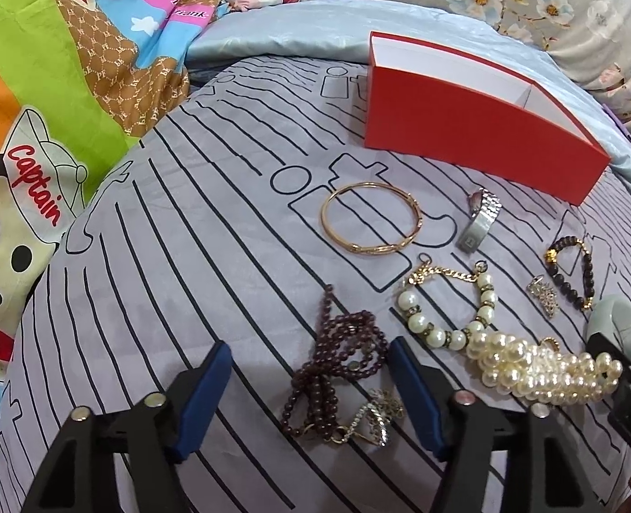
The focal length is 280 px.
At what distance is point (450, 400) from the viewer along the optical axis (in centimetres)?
6.9

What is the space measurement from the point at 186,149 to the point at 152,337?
14.8 centimetres

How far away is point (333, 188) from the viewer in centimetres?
17.3

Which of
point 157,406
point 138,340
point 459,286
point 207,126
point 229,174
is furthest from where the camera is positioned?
point 207,126

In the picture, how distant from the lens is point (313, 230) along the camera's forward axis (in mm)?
154

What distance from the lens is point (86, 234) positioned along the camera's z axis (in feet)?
0.487

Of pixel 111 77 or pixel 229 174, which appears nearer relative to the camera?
pixel 229 174

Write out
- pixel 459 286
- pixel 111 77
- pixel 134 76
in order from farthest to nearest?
pixel 134 76, pixel 111 77, pixel 459 286

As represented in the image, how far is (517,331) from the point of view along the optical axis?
0.121 m

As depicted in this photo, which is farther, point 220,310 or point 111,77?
point 111,77

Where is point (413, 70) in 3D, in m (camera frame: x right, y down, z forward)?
(0.121, -0.228, 0.276)

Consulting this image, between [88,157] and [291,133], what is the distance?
20.0cm

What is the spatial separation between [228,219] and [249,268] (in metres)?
0.036

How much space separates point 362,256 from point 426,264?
1.37 inches

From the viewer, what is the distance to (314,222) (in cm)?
15.7

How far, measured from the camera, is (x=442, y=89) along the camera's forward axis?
14.6 centimetres

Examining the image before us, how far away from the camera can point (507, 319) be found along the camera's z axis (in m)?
0.126

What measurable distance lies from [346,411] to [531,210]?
20.0 cm

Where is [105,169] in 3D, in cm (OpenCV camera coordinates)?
(-21.2, -9.1, 21.9)

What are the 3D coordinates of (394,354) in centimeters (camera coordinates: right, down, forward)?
(3.2, 3.9, 10.6)

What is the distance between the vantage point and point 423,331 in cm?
12.0

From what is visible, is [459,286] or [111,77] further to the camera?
[111,77]

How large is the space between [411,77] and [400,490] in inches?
8.63
